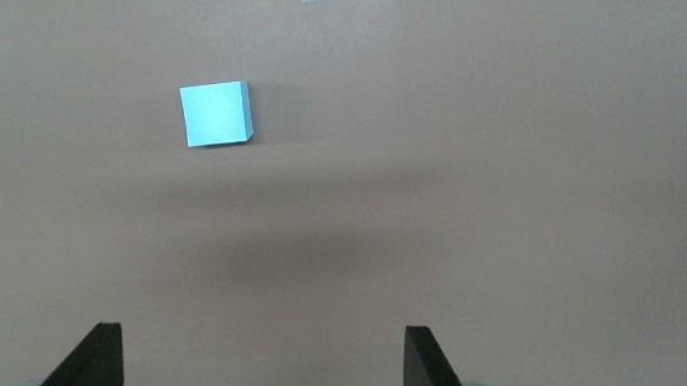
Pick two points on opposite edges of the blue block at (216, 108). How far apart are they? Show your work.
Real span ≈ 6.1 cm
Edge pixels: (213, 84), (221, 144)
Span in pixels = √((221 − 213)² + (144 − 84)²) = 61 px
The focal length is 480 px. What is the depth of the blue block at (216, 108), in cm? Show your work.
Distance = focal length × real span / span in pixels = 480 × 6.1 / 61 = 48.0 cm
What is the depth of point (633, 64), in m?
0.519
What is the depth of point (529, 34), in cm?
51.3
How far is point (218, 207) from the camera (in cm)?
55.5
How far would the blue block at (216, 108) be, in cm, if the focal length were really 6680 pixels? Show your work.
Distance = focal length × real span / span in pixels = 6680 × 6.1 / 61 = 668.0 cm
